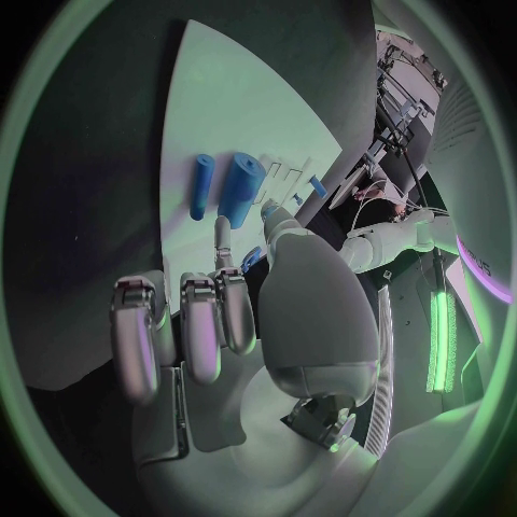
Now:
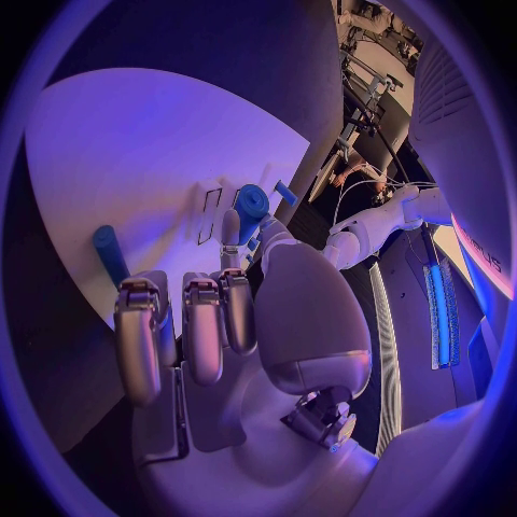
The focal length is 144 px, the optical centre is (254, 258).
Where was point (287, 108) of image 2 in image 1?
[330, 117]
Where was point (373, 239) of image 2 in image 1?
[386, 251]
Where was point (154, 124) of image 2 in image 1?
[257, 100]
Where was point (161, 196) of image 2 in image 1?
[242, 152]
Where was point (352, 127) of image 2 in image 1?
[381, 145]
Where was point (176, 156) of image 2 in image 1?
[260, 128]
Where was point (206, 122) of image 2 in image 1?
[283, 112]
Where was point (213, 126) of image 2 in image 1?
[286, 117]
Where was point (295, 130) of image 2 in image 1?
[333, 136]
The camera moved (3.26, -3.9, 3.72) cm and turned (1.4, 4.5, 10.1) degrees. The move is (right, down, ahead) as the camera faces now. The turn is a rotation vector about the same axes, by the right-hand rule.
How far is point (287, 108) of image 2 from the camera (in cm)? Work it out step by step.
Same point in image 1: (330, 117)
Lens distortion: too large to triangulate
Depth by eye: about 14.1 cm
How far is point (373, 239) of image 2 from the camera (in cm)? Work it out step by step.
Same point in image 1: (386, 251)
Lens distortion: too large to triangulate
Depth by eye: about 33.6 cm
